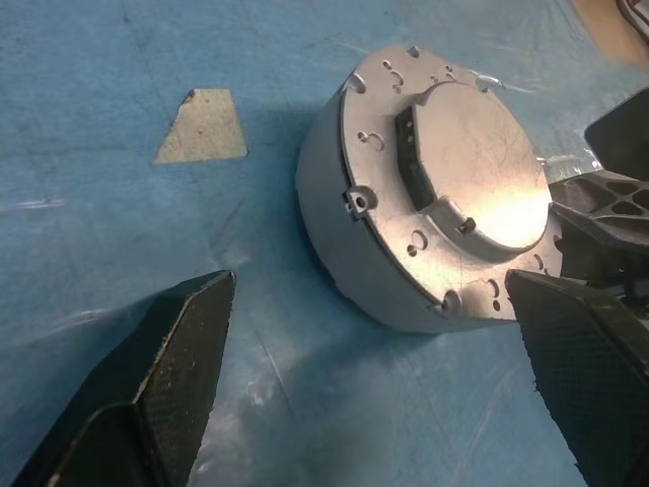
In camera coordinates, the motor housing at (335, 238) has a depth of 11.1 centimeters.
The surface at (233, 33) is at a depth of 14.0 centimeters.
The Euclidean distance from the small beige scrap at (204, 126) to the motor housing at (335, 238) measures 5.3 centimeters.
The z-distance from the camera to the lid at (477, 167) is 11.7 centimeters.
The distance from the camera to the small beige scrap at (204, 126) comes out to 12.0 centimeters.
